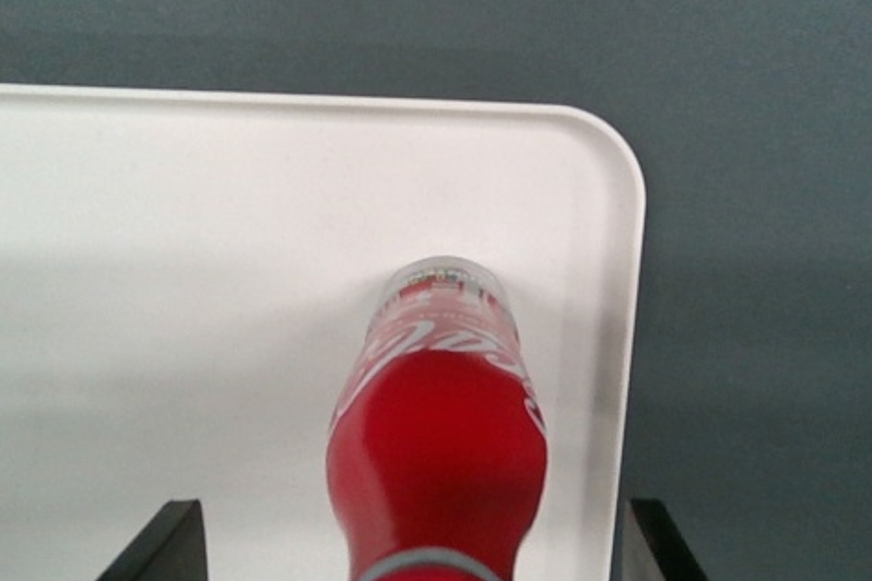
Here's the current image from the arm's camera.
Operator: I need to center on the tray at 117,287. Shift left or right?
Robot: Left.
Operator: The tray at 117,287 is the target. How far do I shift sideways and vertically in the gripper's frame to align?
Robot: 120mm left; 31mm up.
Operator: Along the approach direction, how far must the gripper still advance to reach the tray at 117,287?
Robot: Approx. 122mm.
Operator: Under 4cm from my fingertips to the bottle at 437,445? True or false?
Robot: True.
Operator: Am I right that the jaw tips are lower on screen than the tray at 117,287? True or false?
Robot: True.
